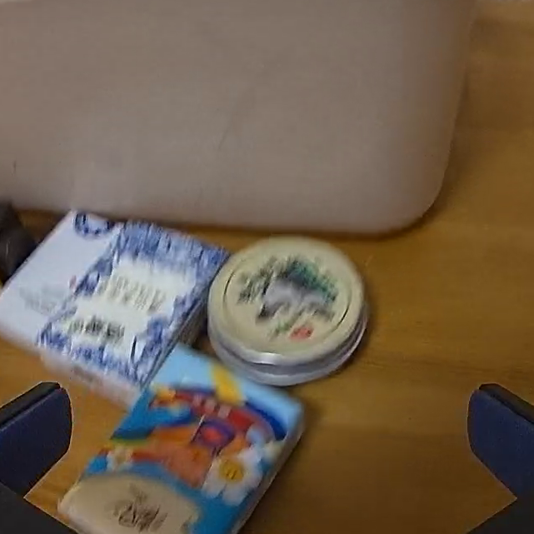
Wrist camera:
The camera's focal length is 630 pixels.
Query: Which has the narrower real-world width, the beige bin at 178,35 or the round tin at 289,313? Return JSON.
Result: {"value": "round tin"}
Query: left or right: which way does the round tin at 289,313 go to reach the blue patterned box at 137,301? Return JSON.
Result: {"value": "left"}
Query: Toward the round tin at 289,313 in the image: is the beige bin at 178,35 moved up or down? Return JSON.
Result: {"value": "down"}
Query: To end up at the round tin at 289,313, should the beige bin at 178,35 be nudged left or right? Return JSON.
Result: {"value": "right"}
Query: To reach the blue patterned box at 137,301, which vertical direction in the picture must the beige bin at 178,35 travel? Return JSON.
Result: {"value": "down"}
